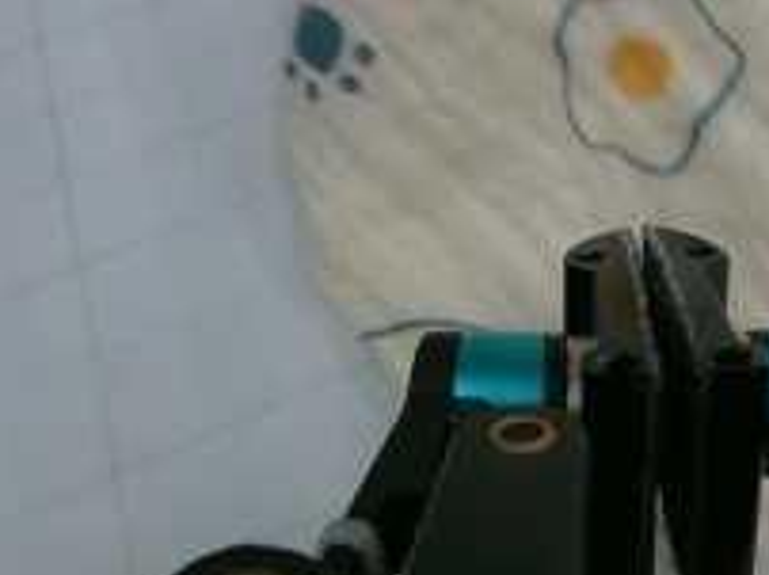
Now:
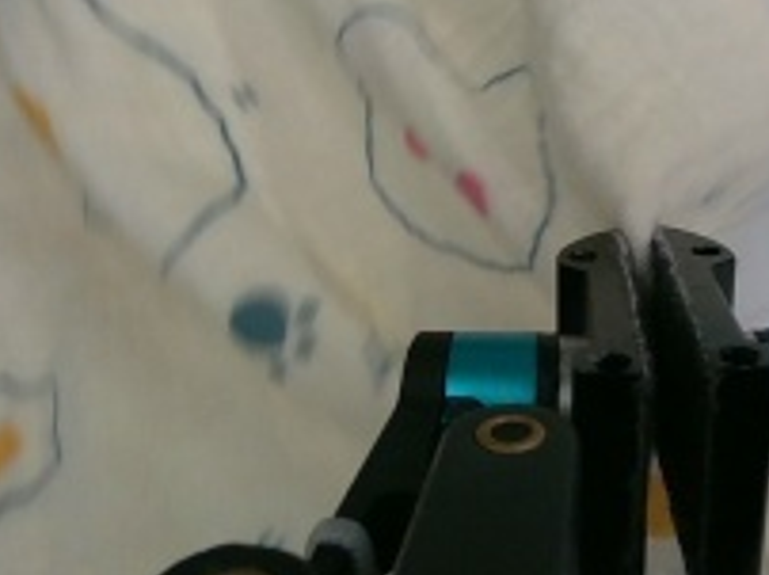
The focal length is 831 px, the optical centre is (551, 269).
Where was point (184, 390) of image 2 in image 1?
[518, 93]
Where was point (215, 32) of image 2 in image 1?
out of view
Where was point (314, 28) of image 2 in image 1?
out of view
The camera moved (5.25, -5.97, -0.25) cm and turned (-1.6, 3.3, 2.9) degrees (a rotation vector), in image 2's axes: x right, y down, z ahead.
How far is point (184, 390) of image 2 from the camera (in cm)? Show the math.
Match in image 1: (518, 93)
Lens distortion: small
Without the rotation = (518, 93) rotated by (1.6, -3.3, -2.9) degrees = (460, 71)
Shift in y = 71 − 390 = -319 px
Pixels from centre = 71 − 269 = -198 px
Depth = (focal length × move down − pixels from centre × move ahead) ÷ shift = (831 × (-5.97) − (-198) × (-0.25)) ÷ (-319) = (-4961.07 − 49.5) ÷ (-319) = -5010.57 ÷ (-319) = 15.7 cm
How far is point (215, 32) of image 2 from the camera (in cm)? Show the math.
Match in image 1: out of view, so can't triangulate
Depth ≈ 17.5 cm
